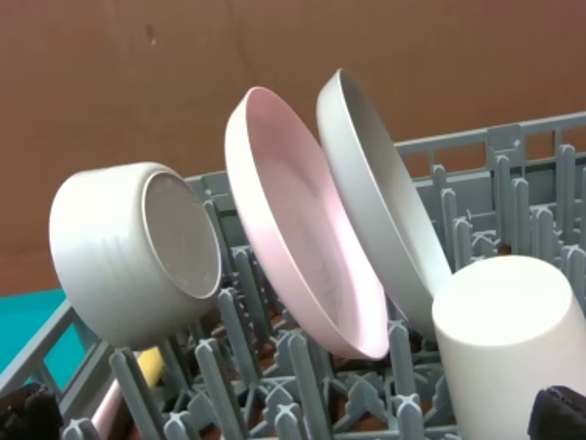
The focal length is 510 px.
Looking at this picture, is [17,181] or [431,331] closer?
[431,331]

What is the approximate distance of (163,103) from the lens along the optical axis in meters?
0.613

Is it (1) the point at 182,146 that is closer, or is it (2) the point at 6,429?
(2) the point at 6,429

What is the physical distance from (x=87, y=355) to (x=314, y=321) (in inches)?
6.93

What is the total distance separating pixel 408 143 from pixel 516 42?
175mm

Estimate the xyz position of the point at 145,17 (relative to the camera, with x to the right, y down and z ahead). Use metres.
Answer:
(-0.168, -0.230, 0.575)

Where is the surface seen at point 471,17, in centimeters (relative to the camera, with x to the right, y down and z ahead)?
(18.5, -20.9, 52.3)

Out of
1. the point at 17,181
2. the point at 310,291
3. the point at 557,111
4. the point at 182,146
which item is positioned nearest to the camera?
the point at 310,291

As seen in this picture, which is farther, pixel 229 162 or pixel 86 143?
pixel 86 143

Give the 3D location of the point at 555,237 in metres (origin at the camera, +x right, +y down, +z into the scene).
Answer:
(0.218, 0.014, 0.417)

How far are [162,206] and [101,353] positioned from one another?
0.400ft

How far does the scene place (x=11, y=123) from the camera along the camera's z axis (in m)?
0.656

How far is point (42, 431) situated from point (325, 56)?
529 mm

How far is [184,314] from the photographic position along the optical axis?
283 millimetres

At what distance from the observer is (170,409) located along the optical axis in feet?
1.120

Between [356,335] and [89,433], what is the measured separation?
141 mm

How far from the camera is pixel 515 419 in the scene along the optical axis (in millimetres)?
198

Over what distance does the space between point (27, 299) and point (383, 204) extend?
47.5cm

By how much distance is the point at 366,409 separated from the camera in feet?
1.003

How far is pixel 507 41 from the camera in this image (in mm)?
526

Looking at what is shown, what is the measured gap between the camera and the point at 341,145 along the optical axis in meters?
0.251

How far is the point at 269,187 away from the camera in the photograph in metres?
0.270

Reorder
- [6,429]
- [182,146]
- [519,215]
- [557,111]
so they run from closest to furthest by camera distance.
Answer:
1. [6,429]
2. [519,215]
3. [557,111]
4. [182,146]
